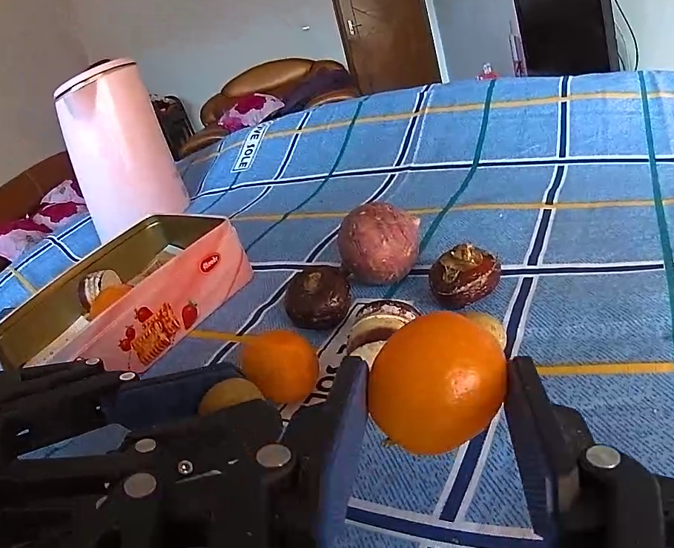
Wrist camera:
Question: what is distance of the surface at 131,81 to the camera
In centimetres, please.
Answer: It's roughly 48.4cm from the lens.

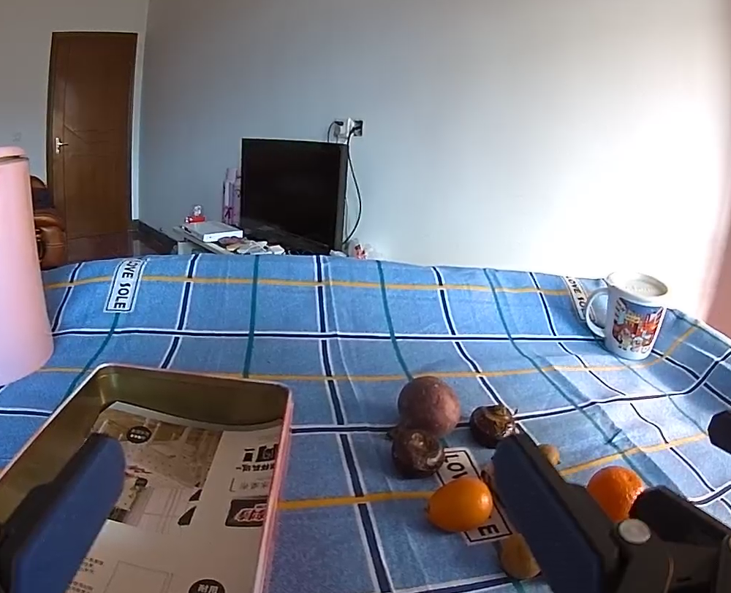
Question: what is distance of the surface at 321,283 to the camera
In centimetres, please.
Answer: It's roughly 53.2cm from the lens.

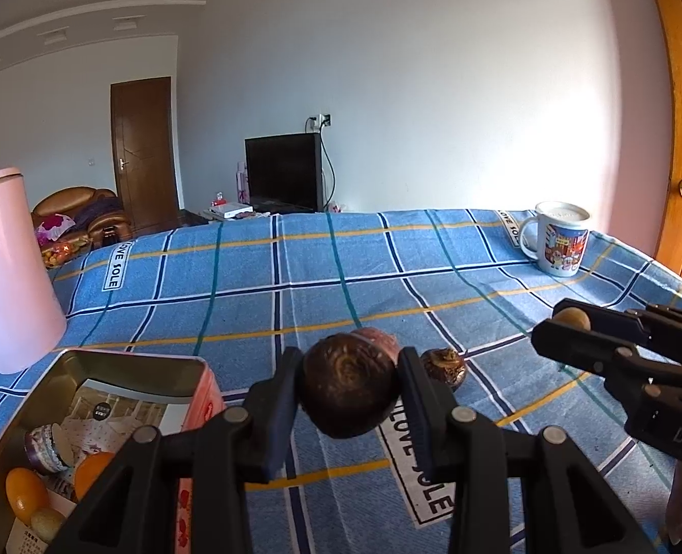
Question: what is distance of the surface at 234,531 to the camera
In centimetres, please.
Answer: It's roughly 4.1cm from the lens.

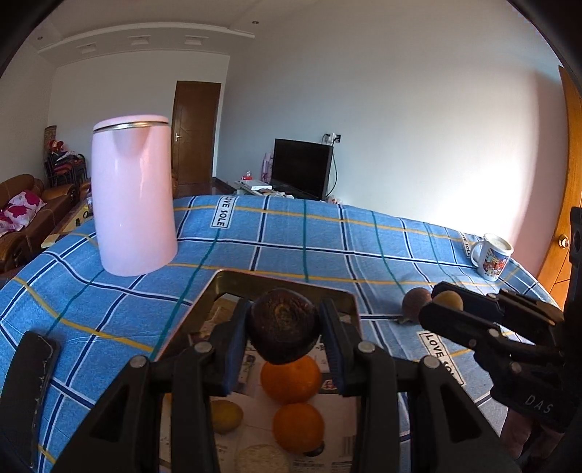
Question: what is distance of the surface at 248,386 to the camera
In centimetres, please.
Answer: It's roughly 15.9cm from the lens.

